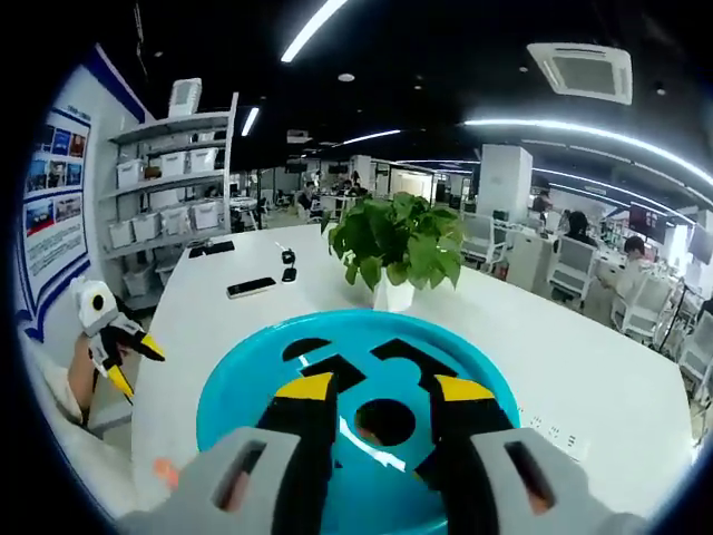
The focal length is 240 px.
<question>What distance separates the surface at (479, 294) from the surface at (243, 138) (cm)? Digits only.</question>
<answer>235.2</answer>
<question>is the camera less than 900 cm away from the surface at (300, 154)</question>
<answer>yes</answer>
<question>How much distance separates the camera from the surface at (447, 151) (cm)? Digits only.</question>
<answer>513.3</answer>
